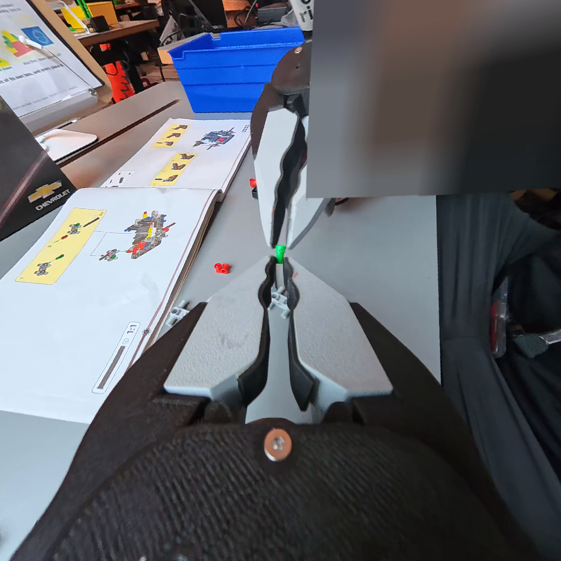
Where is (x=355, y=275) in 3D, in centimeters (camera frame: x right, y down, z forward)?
(7.0, -0.5, 22.1)

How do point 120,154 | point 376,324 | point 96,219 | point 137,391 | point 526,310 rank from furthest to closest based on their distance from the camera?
point 120,154 > point 96,219 > point 526,310 > point 376,324 > point 137,391

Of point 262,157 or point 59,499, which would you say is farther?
point 262,157

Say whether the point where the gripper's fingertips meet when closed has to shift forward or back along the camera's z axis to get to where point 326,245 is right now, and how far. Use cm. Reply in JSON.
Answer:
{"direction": "forward", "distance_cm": 9.5}

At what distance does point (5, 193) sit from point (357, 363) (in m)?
0.427

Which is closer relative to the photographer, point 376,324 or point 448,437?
point 448,437

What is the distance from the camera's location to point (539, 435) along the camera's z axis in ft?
0.646

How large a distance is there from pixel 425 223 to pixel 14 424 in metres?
0.389

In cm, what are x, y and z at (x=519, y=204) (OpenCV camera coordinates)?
(109.8, -35.0, 108.3)

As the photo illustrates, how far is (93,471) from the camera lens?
0.049m

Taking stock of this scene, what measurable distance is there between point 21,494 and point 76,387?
58 mm

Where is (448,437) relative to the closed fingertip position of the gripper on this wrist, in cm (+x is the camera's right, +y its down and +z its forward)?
(3.9, 5.1, -9.8)

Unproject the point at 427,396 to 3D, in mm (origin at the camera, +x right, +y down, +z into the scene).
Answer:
(39, 31, 63)

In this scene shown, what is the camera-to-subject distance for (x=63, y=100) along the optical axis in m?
0.368

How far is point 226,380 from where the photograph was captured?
2.61 inches

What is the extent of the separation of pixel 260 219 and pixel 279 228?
141 millimetres

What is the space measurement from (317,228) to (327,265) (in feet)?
0.179

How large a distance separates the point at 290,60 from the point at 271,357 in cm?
22.0

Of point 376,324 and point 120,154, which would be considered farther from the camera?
point 120,154

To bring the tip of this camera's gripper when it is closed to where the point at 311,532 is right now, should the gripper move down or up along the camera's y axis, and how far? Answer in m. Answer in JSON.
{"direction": "down", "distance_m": 0.057}

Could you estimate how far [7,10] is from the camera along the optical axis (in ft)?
1.134

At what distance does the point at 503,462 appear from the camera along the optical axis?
19.5 cm

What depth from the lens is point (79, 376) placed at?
17.7 cm

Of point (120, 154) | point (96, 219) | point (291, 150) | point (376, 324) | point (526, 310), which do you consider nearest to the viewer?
point (376, 324)

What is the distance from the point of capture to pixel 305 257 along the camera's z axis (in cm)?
23.9

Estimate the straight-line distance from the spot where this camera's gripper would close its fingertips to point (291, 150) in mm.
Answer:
72

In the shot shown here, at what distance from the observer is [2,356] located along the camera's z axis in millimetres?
192
